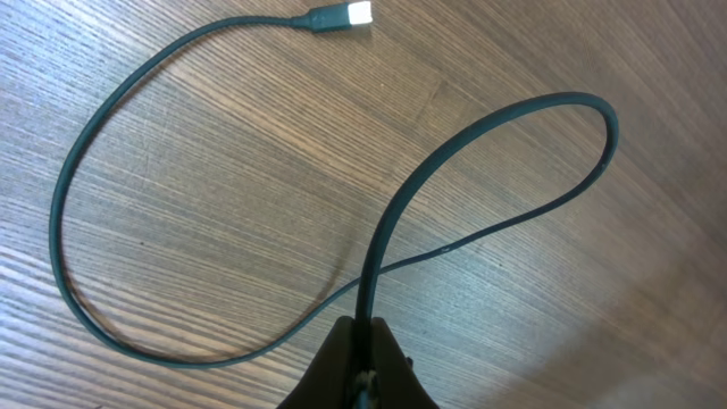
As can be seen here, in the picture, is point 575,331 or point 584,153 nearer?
point 584,153

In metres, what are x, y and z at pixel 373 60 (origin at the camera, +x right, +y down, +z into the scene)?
(0.006, -0.098, 0.249)

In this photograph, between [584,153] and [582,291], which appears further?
[582,291]

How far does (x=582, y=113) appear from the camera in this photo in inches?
12.68

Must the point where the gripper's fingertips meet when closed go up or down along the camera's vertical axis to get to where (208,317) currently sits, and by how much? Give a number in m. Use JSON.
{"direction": "down", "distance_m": 0.040}

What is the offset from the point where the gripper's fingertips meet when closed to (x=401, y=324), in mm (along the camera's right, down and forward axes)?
(31, 61, 197)

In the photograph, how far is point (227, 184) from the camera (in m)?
0.23

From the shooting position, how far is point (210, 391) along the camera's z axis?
0.25 meters

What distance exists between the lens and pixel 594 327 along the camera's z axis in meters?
0.37

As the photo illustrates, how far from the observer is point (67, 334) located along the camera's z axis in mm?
213

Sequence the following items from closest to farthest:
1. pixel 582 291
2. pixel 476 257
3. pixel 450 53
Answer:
pixel 450 53 → pixel 476 257 → pixel 582 291

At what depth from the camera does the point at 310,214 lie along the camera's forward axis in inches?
9.93

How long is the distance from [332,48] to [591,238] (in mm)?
295

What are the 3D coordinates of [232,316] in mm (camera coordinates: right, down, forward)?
(-88, 74, 245)

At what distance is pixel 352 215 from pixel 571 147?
21.0 centimetres

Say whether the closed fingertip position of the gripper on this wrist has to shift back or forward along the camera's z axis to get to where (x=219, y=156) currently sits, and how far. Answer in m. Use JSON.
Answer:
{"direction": "forward", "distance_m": 0.131}

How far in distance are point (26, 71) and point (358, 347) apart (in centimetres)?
22.5

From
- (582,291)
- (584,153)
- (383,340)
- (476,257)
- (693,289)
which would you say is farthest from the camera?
(693,289)

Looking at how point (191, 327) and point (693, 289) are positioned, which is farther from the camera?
point (693, 289)

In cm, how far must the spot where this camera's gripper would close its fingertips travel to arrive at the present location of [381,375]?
3.2

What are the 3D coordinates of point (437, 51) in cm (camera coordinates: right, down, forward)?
(5.3, -11.1, 26.5)

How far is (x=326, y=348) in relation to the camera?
0.07 m

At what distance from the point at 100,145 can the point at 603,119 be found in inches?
15.31

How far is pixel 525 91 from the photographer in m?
0.30

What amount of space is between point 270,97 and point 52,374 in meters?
0.21

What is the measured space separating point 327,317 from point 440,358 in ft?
0.36

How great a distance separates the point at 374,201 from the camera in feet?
0.88
